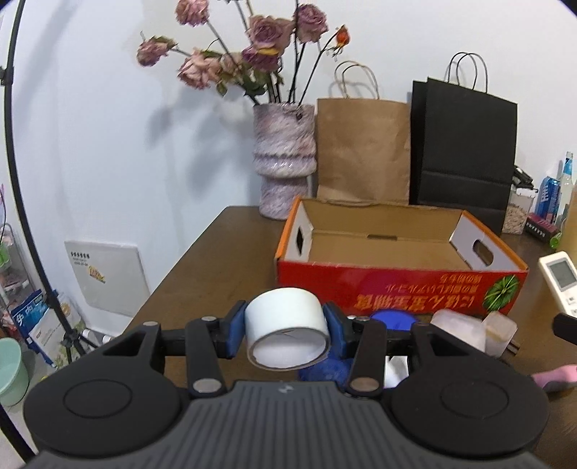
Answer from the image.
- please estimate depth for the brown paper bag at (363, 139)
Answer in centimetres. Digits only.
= 52.4
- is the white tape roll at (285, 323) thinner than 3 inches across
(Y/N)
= Y
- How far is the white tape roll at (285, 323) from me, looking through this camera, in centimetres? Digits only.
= 11.5
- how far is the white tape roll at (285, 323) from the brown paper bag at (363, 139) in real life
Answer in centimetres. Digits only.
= 50.8
